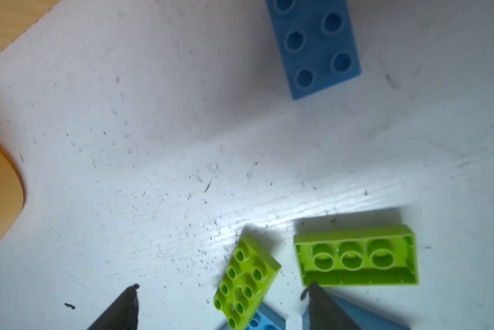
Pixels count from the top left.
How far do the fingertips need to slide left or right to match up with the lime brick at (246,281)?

Something like 1.7 cm to the right.

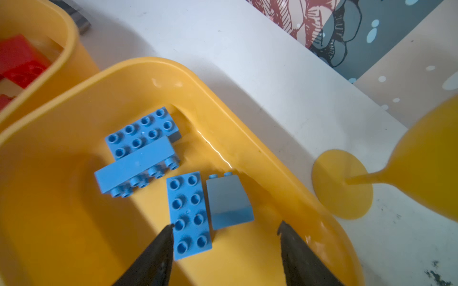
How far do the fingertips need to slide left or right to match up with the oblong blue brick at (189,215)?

Something like 3.2 cm to the left.

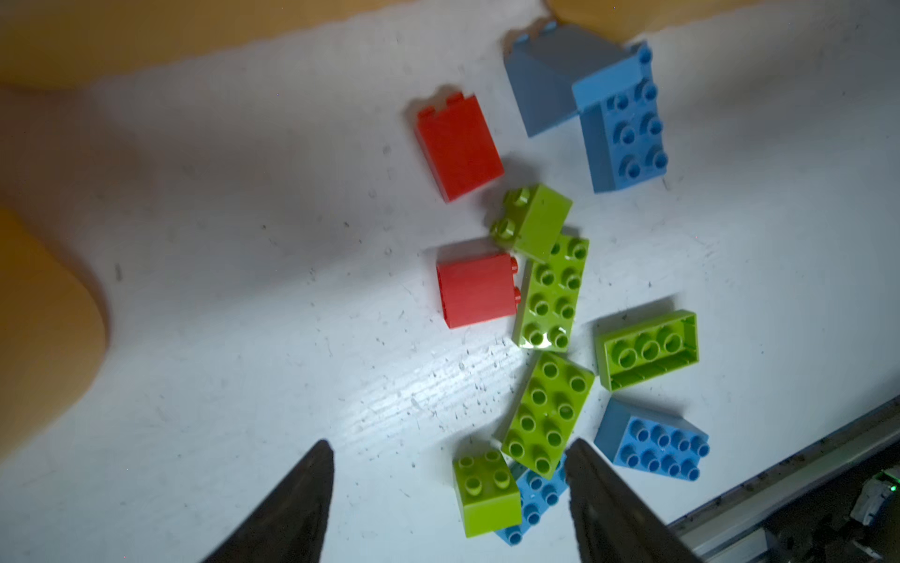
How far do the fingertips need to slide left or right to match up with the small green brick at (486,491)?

Something like 2.2 cm to the right.

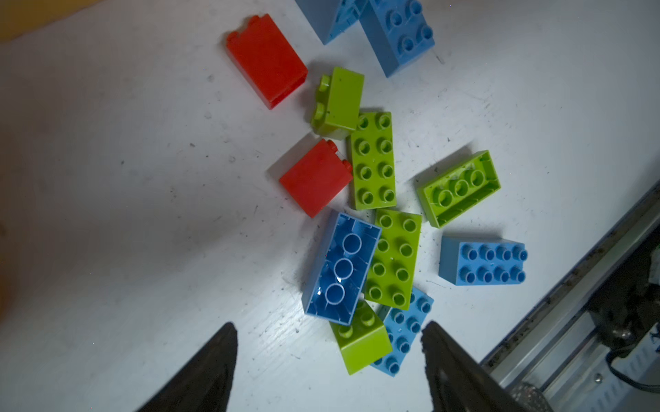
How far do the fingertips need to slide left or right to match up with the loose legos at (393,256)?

Something like 4.7 cm to the right.

